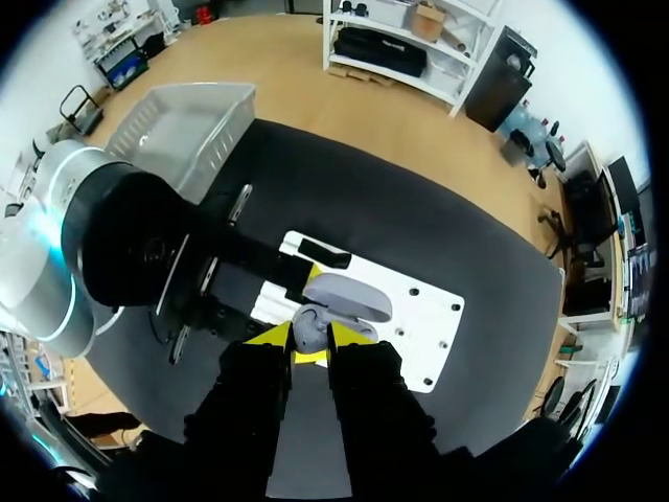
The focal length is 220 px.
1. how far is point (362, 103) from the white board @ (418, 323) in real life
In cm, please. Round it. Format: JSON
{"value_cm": 157}
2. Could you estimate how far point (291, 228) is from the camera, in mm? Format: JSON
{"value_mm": 322}
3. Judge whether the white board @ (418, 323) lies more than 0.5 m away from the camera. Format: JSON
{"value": false}
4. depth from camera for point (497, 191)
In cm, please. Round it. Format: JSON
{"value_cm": 121}
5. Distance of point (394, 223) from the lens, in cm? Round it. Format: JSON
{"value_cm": 33}
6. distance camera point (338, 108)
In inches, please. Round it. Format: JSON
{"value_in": 52}
